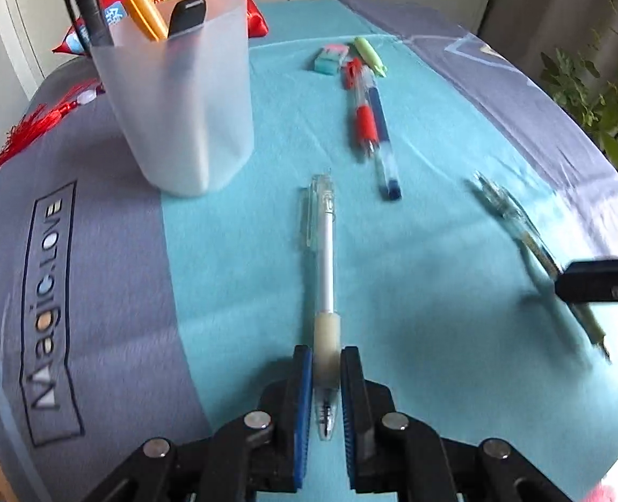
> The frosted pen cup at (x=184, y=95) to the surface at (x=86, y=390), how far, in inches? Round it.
5 inches
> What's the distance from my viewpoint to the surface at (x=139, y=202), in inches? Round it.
7 inches
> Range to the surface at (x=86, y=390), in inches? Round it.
4 inches
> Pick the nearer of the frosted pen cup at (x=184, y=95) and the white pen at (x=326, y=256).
the frosted pen cup
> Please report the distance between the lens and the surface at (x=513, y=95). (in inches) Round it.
10 inches
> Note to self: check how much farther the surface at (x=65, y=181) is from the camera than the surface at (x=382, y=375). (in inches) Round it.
2 inches
